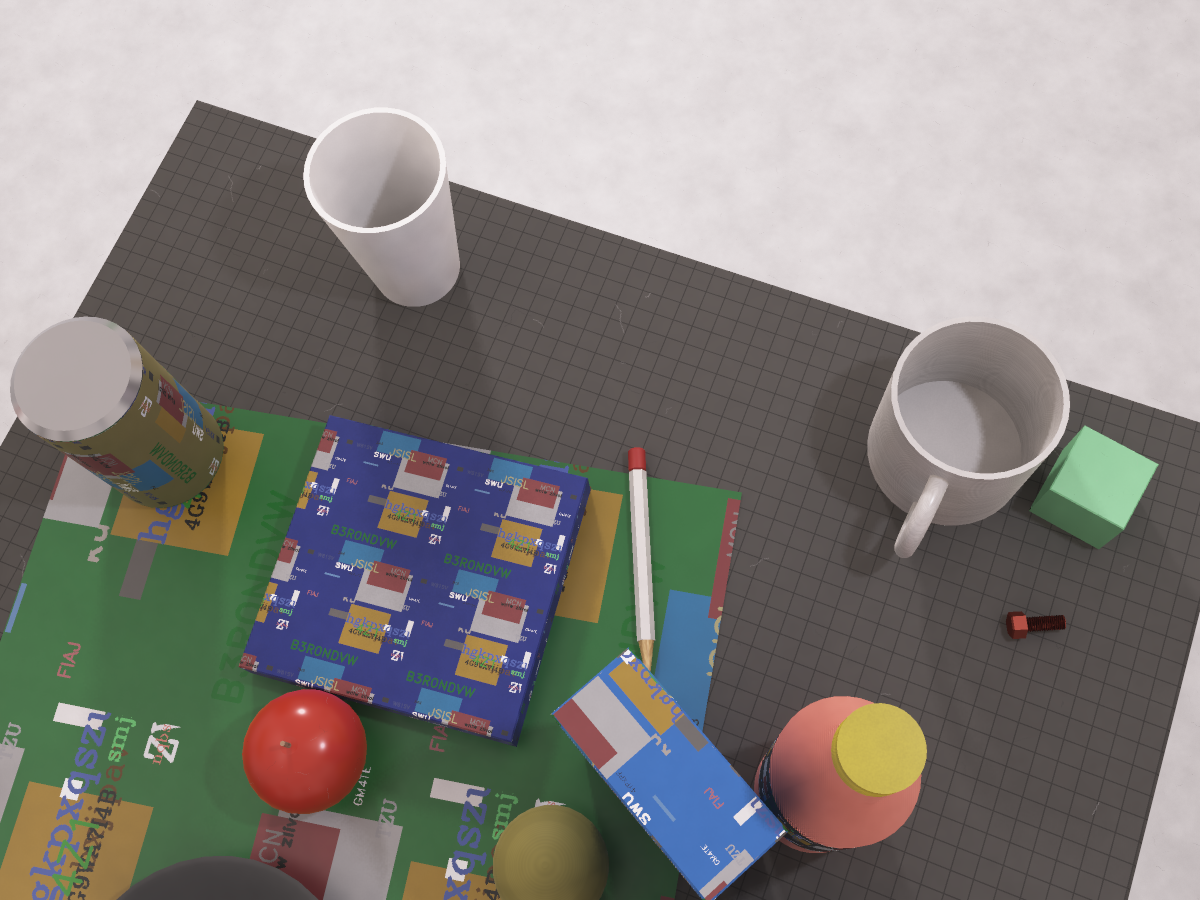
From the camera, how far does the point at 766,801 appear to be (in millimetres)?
566

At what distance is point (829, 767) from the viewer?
17.59 inches

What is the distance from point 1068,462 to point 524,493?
0.939ft

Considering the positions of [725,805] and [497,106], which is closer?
[725,805]

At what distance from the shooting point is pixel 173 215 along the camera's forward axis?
2.532 ft

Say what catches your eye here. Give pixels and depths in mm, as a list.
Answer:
- cup (385, 189): 714 mm
- block (1093, 487): 638 mm

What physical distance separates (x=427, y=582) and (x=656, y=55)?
4.534 feet

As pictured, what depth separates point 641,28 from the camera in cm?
187.7

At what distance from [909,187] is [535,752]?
1320 mm

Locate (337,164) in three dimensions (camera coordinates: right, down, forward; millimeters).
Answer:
(-143, -155, 674)

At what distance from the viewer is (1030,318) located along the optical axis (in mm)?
1686

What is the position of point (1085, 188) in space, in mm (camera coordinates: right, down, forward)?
(683, -368, 1744)

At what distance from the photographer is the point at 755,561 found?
0.678 meters

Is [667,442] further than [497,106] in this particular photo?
No

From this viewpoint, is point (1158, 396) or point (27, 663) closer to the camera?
point (27, 663)

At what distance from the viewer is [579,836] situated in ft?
1.934

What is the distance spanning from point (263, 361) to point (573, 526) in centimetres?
21.9

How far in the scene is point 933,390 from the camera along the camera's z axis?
2.295 ft
